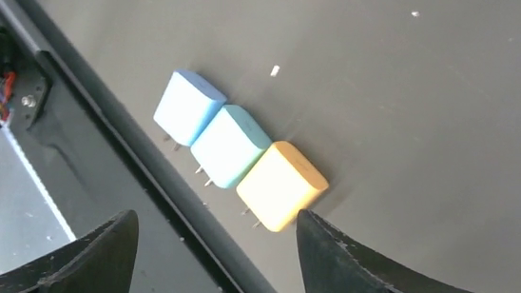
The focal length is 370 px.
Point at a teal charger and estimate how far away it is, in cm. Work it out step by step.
Pixel: (233, 142)
Opposite edges: (206, 173), (252, 119)
Size in pixels = √((252 − 206)² + (173 − 119)²) = 71 px
True size ≈ 5.0 cm
Depth = focal length × true size / size in pixels = 370 × 5.0 / 71 = 26.1 cm
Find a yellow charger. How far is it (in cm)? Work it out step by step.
Pixel: (284, 183)
Opposite edges: (252, 211), (307, 159)
Size in pixels = √((307 − 252)² + (211 − 159)²) = 76 px
True size ≈ 5.0 cm
Depth = focal length × true size / size in pixels = 370 × 5.0 / 76 = 24.3 cm
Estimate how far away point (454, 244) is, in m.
0.206
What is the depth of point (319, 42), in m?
0.239
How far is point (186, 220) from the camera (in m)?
0.335
